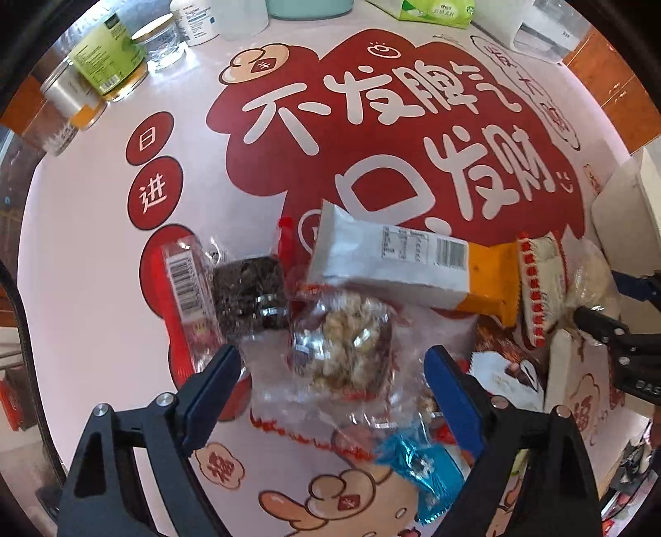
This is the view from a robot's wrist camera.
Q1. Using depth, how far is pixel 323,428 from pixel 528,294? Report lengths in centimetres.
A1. 14.3 centimetres or so.

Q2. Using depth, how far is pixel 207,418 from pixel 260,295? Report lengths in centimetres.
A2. 6.2 centimetres or so.

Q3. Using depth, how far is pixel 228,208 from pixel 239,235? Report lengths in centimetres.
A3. 2.0 centimetres or so.

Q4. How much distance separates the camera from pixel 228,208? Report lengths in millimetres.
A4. Looks like 144 millimetres.

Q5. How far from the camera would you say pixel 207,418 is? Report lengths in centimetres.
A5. About 7.2 centimetres from the camera.

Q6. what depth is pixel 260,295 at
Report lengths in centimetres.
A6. I'd estimate 11.7 centimetres.

